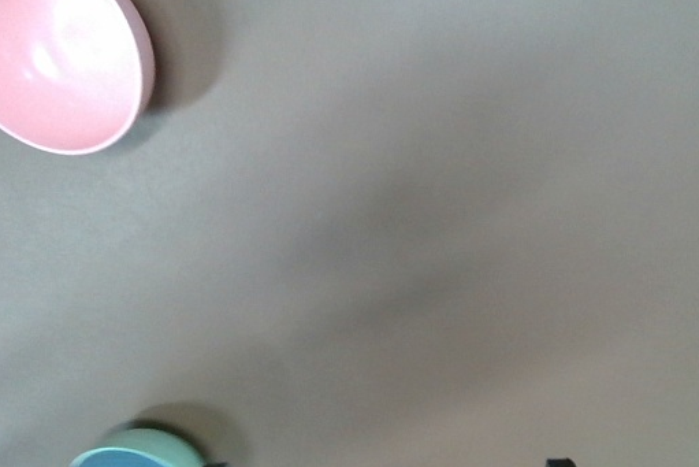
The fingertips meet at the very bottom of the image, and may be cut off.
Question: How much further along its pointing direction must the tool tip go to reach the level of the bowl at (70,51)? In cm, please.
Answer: About 23.6 centimeters.

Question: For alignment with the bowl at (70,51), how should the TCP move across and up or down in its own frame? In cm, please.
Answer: The gripper should go 24.1 centimeters left and 19.2 centimeters up.

